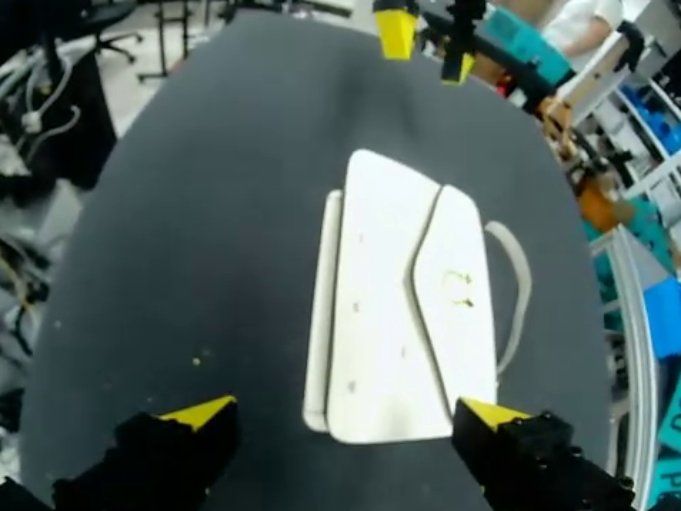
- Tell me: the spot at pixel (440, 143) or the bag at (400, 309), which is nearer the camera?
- The bag at (400, 309).
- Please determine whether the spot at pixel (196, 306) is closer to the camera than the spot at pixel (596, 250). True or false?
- True.
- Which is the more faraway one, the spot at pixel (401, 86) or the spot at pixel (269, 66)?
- The spot at pixel (401, 86).
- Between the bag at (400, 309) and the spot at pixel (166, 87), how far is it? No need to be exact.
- 15 in.
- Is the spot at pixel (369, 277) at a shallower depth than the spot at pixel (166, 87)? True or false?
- True.
